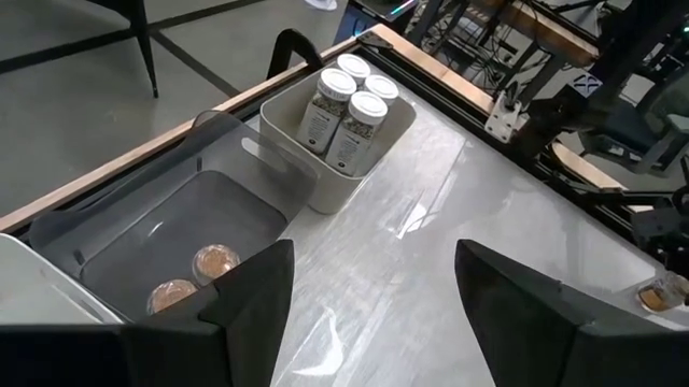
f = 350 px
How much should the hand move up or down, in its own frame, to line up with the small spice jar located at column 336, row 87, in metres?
You'd move 0.036 metres up.
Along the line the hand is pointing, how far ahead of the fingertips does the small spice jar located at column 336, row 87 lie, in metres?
0.320 metres more.
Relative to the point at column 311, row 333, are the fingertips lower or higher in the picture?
The fingertips are higher in the picture.
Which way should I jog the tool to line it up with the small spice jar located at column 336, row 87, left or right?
Should be left.
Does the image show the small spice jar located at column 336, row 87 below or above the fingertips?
The small spice jar located at column 336, row 87 appears above the fingertips in the image.
